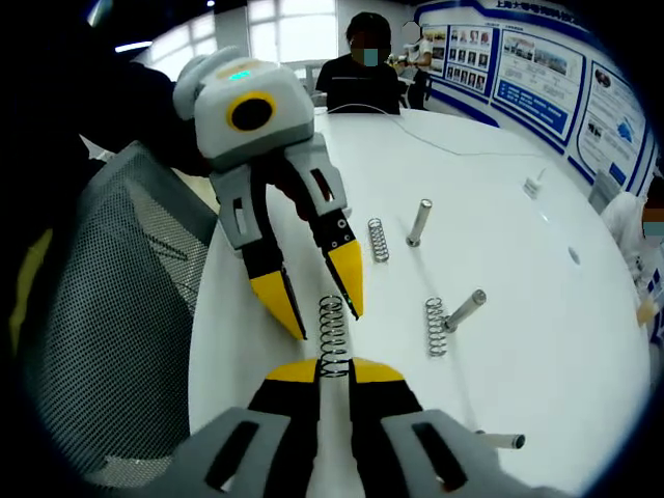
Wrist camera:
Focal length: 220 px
Input: Which one's further back, the spot at pixel x=321, y=325 or the spot at pixel x=293, y=146?
Output: The spot at pixel x=321, y=325
Input: How far is the spot at pixel x=506, y=257 away from the spot at pixel x=237, y=276?
Output: ~32.4 cm
Input: What's the z-distance of the spot at pixel x=368, y=356 from the camera?
Output: ~16.1 cm
Input: Report the depth value at the spot at pixel x=218, y=384.
Output: ~14.3 cm
Input: Determine whether the spot at pixel x=506, y=257 or the spot at pixel x=449, y=187 is closer to the camera.
Output: The spot at pixel x=506, y=257
